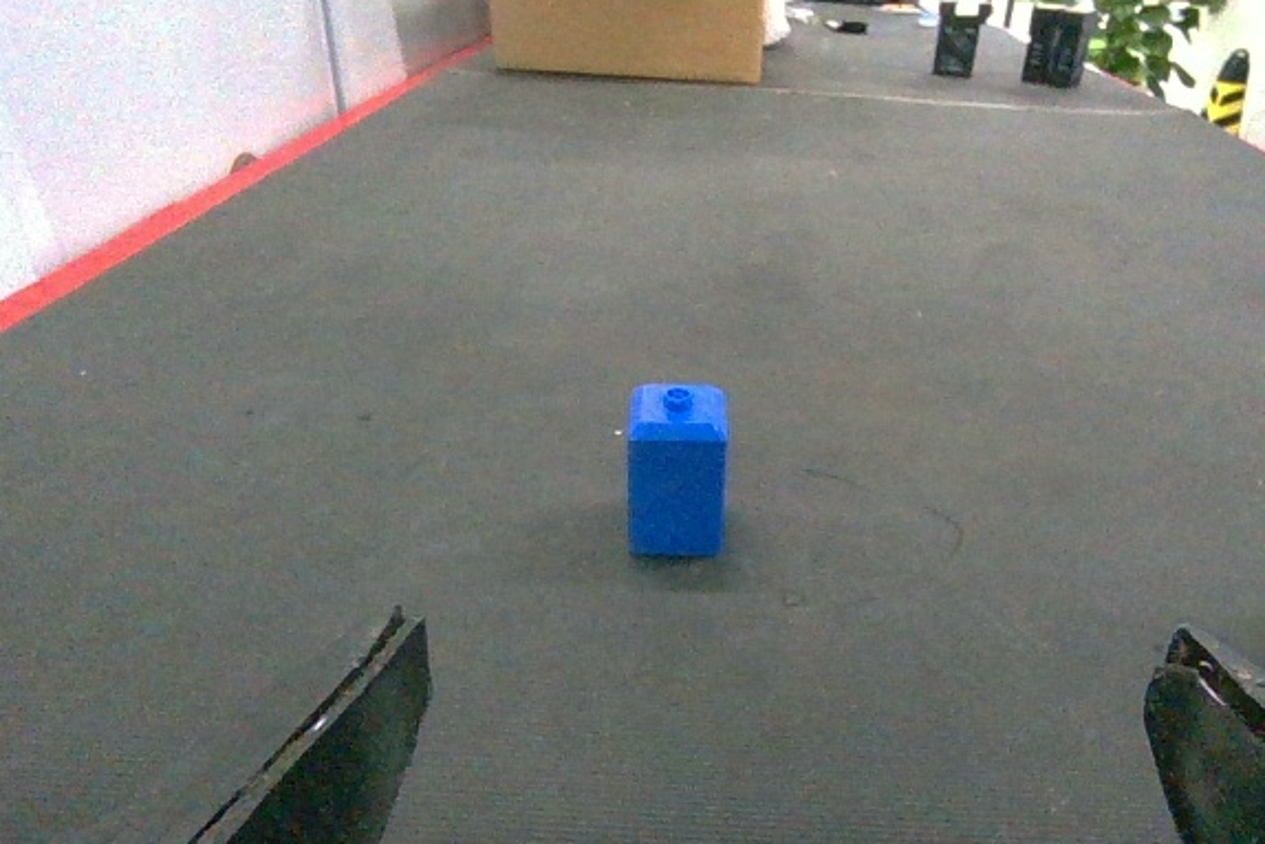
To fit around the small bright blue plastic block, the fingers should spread 4.5 cm.
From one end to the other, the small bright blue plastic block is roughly 8.3 cm.
